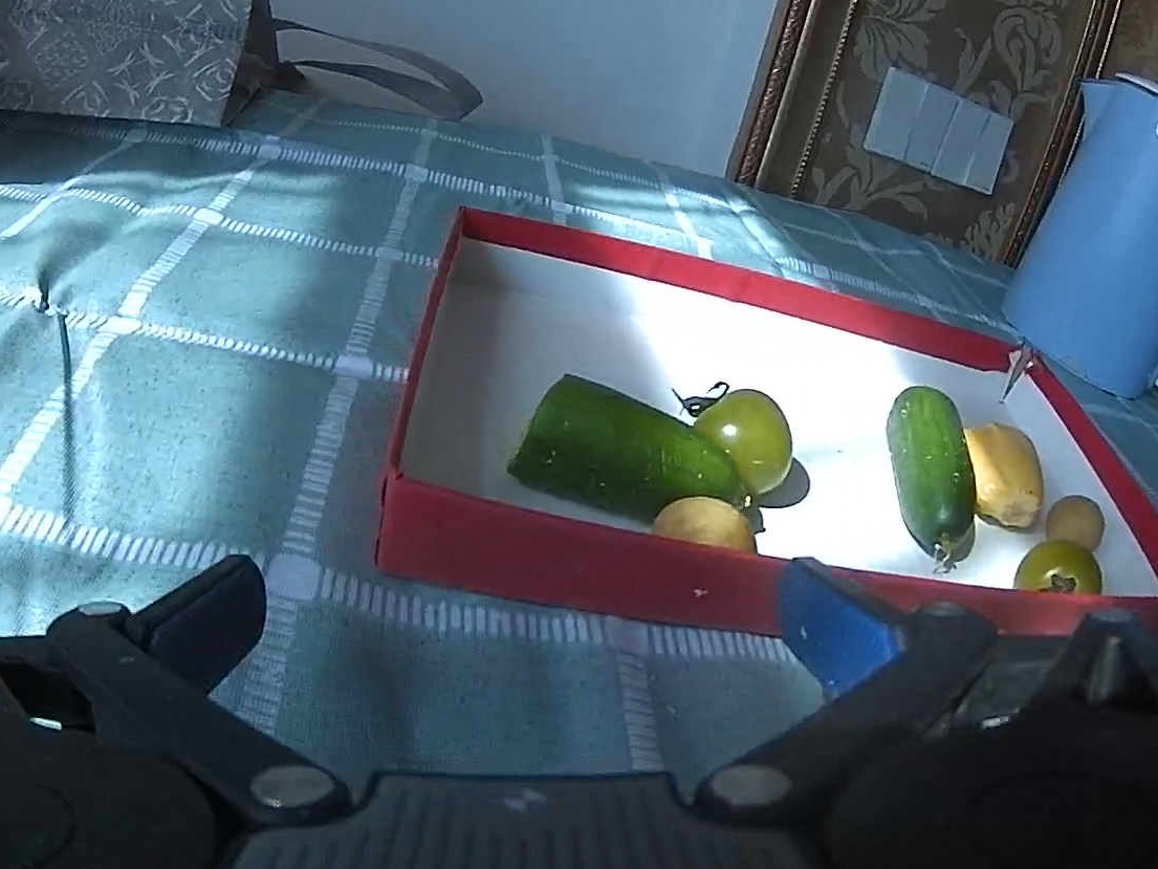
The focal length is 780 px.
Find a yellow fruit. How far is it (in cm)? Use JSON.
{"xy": [713, 522], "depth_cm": 20.0}
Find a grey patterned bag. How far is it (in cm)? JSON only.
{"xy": [107, 21], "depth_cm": 40.8}
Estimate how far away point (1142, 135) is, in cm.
42.2
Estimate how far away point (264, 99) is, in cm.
53.2
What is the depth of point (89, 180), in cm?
36.0
